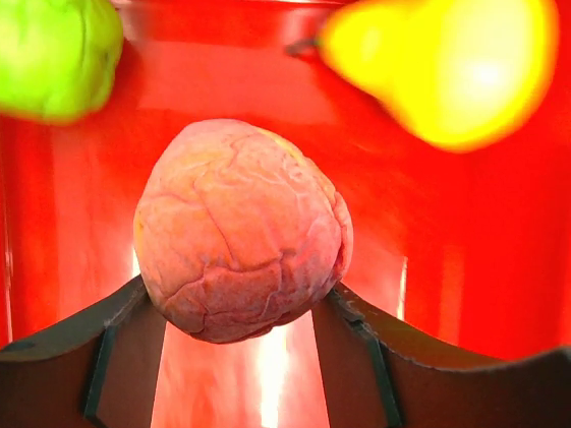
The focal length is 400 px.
Input: Please work out how wide the peach is. Roughly is fine.
Output: ~6cm
Input: Of the peach and the yellow pear, which one is farther from the camera?
Output: the yellow pear
